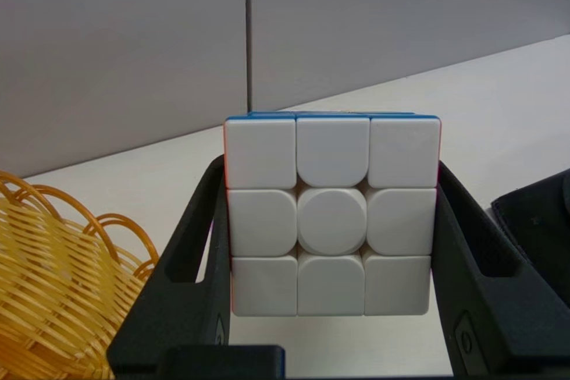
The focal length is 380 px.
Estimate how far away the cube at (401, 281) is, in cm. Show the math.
True size ≈ 1.9 cm
Edge pixels: (365, 281), (429, 281)
Size in pixels = 429 − 365 = 64 px
Depth = focal length × true size / size in pixels = 380 × 1.9 / 64 = 11.3 cm
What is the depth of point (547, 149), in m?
0.290
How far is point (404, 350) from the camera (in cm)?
18.6
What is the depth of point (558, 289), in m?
0.201
